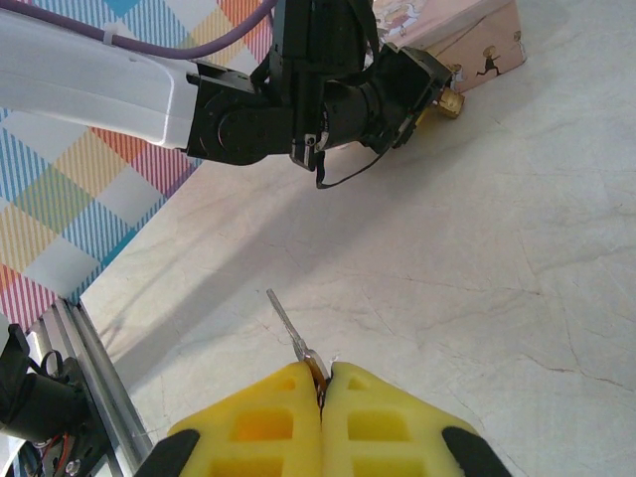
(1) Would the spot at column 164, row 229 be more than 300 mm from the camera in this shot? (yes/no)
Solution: yes
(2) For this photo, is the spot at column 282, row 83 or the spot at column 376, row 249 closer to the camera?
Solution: spot at column 282, row 83
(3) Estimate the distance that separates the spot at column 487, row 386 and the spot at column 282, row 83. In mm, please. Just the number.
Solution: 248
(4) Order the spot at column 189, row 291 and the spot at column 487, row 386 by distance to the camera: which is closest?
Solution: spot at column 487, row 386
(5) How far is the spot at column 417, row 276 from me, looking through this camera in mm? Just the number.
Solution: 328
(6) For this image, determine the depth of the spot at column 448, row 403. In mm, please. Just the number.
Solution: 253
